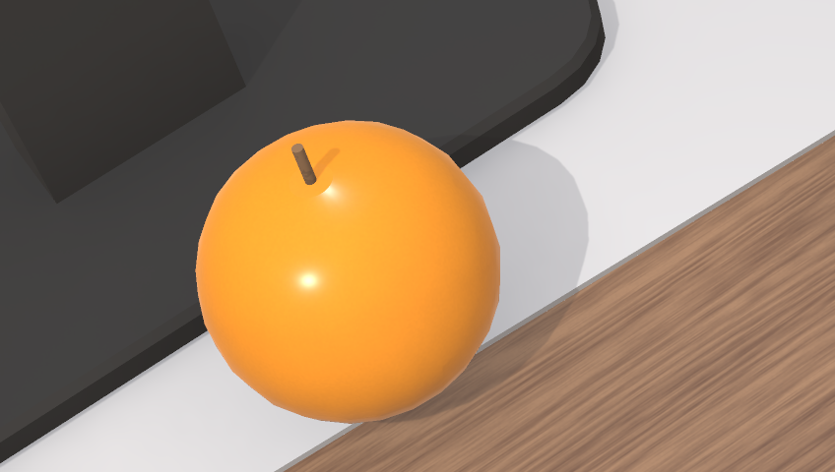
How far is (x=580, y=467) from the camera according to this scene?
48.5 cm

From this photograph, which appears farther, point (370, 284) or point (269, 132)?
point (269, 132)

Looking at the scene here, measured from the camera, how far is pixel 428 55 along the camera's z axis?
1.835 ft

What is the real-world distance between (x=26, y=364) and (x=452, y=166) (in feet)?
0.376

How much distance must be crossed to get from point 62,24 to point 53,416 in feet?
0.296

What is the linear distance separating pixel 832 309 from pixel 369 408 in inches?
4.08

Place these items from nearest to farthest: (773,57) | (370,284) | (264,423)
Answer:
(370,284) → (264,423) → (773,57)

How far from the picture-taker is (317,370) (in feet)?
1.536

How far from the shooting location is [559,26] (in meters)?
0.555

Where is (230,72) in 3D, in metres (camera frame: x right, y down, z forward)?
(-0.046, -0.040, 0.562)

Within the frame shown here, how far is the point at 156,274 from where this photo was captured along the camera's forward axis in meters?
0.534

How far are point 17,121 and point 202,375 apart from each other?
75 mm

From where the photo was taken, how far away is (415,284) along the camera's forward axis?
464mm

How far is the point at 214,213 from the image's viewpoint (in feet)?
1.587

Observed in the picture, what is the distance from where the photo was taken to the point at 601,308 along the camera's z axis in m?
0.511

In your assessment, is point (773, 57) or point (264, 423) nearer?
point (264, 423)

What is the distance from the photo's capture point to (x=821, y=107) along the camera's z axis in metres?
0.531

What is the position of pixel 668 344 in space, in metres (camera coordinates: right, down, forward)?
(0.055, 0.024, 0.501)

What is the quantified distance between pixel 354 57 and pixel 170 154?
0.168 ft

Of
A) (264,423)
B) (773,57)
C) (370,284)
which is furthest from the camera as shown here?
(773,57)

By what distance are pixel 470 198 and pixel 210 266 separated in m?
0.056

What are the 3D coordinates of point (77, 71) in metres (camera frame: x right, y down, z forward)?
(-0.080, -0.039, 0.537)
